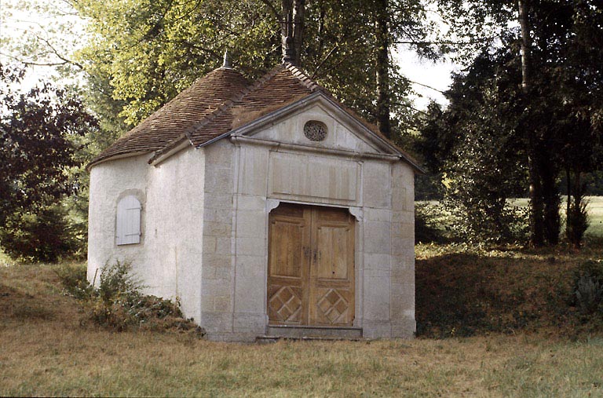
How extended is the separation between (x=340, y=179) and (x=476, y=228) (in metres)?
7.79

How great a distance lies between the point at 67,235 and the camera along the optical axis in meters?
29.3

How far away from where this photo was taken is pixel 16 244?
92.4 feet

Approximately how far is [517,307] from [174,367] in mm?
10530

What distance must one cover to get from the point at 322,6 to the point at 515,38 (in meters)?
6.90

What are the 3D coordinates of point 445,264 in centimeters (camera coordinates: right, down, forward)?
(435, 197, 2322)

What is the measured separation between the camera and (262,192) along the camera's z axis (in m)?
16.9

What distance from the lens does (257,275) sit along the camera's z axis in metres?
16.5

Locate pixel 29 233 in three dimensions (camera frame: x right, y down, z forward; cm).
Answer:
(-921, 117, 2602)

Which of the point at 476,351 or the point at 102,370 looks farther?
the point at 476,351

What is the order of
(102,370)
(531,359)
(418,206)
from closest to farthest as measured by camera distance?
1. (102,370)
2. (531,359)
3. (418,206)

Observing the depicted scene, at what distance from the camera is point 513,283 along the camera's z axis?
20594 millimetres

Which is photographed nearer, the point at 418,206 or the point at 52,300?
the point at 52,300

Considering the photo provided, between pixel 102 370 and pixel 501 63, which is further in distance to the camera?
pixel 501 63

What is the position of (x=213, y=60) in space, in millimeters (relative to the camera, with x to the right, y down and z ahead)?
(-3091, -4879, 27141)

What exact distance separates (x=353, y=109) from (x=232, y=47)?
5153 millimetres

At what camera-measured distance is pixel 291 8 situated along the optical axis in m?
26.5

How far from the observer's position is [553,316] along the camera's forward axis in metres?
18.3

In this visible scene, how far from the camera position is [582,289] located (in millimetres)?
18141

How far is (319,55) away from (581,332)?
15.0 meters

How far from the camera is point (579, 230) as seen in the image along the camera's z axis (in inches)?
981

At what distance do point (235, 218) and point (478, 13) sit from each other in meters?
14.5

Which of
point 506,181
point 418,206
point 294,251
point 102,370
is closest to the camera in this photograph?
point 102,370
